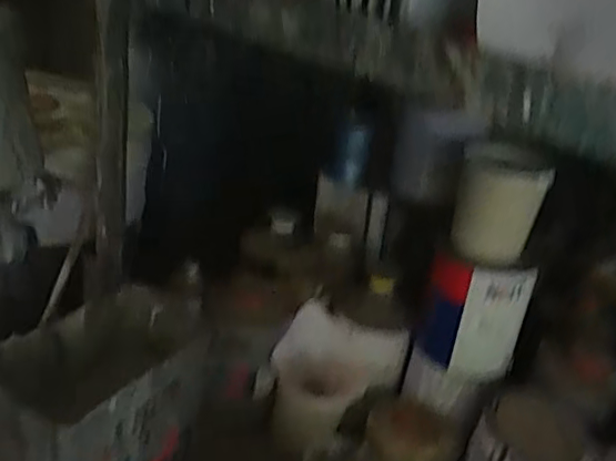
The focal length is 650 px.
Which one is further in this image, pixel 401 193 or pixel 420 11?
pixel 401 193

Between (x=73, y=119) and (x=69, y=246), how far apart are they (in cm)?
16.7

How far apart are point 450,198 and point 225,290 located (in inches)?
10.59

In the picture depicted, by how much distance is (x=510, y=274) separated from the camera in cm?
64.3

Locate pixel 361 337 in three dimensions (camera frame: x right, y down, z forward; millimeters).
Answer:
(61, 122, 739)

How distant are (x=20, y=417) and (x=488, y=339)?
1.440 ft

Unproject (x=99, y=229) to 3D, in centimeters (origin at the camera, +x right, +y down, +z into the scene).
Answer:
(-20.6, -0.1, 64.2)

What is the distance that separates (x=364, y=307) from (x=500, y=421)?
0.685 feet

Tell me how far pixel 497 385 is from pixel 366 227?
25.9 centimetres

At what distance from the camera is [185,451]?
727 millimetres

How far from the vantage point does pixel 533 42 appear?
44.7cm

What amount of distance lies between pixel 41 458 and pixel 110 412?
6.3cm

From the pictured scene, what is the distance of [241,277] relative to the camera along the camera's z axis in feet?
2.51

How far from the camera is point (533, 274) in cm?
65.9

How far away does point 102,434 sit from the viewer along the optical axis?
1.586 ft

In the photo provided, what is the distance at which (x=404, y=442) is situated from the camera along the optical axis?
669 millimetres

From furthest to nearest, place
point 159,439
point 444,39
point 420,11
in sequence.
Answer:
1. point 159,439
2. point 420,11
3. point 444,39

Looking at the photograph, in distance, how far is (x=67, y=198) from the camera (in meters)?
0.58

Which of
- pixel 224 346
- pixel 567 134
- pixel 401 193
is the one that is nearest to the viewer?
pixel 567 134

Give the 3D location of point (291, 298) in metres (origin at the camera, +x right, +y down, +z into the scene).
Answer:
(-0.019, 0.077, 0.732)

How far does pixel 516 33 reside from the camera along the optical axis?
0.43m

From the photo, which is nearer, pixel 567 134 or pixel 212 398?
pixel 567 134
